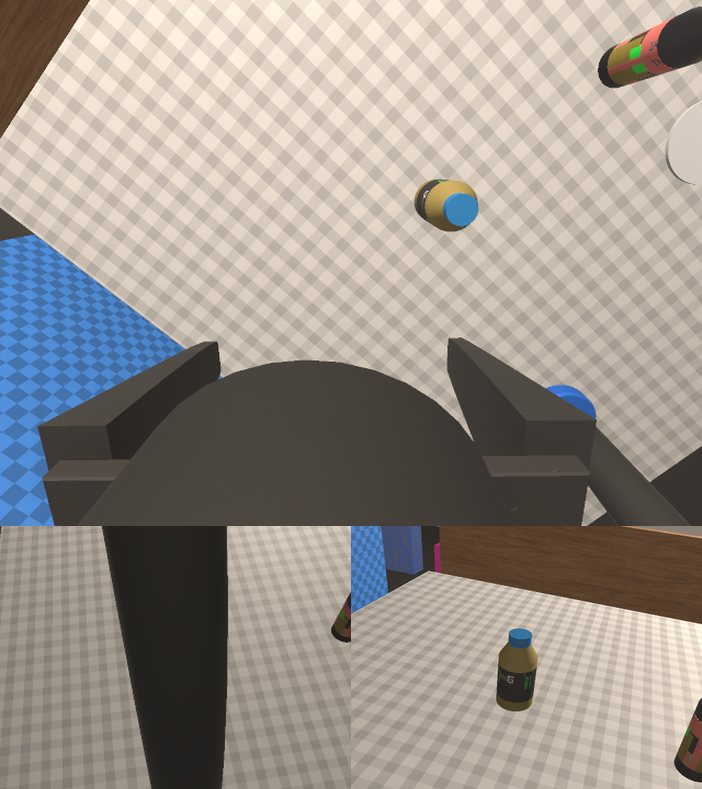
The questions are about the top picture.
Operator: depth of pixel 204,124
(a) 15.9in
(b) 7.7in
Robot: a
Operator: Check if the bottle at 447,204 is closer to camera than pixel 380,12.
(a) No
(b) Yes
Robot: b
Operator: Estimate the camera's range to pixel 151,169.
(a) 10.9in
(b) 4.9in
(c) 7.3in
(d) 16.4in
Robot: d
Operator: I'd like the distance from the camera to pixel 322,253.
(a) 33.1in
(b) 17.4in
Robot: b
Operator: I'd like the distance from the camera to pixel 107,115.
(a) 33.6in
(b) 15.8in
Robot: b
